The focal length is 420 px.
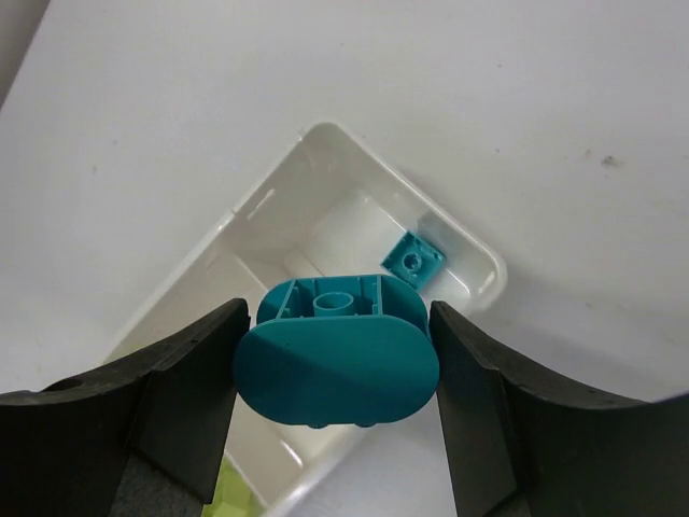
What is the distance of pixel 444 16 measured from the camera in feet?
1.082

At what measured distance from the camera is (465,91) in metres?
0.316

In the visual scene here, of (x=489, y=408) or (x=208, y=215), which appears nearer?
(x=489, y=408)

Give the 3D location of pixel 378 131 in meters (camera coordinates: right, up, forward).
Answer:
(0.019, 0.096, 0.329)

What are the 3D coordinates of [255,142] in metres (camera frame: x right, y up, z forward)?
(-0.083, 0.095, 0.356)

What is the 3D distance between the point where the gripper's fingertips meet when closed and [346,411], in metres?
0.041

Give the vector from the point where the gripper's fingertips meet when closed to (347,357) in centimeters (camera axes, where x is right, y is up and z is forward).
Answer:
(0.4, -0.8, -3.7)

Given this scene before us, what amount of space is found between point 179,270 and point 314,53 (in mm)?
220

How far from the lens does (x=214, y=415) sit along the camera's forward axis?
4.44 inches

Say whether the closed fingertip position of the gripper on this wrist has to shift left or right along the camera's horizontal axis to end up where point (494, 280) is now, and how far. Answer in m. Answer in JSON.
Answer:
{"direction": "right", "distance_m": 0.075}

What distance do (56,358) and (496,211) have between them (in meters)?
0.396

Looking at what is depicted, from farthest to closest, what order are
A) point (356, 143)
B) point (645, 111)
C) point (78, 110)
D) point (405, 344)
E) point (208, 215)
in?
point (78, 110) → point (208, 215) → point (645, 111) → point (356, 143) → point (405, 344)

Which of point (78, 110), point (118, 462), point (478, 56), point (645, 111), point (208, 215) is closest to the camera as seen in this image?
point (118, 462)

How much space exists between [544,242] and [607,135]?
0.086m

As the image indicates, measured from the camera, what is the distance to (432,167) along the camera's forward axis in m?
0.313

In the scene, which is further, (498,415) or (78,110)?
(78,110)

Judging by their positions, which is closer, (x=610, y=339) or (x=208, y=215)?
(x=610, y=339)

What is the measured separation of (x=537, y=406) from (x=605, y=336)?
0.815ft

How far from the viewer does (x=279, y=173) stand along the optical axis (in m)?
0.250

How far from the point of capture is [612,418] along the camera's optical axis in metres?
0.044

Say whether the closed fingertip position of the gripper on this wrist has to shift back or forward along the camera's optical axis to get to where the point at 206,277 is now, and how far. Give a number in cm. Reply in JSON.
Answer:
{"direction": "forward", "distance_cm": 11.9}

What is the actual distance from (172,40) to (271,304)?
14.39 inches

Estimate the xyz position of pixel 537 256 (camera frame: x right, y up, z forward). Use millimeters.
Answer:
(124, -1, 285)

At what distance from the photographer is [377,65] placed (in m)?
0.338

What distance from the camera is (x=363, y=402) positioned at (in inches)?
4.51

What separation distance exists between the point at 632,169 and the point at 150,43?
0.430 metres

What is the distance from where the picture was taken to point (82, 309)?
376 mm
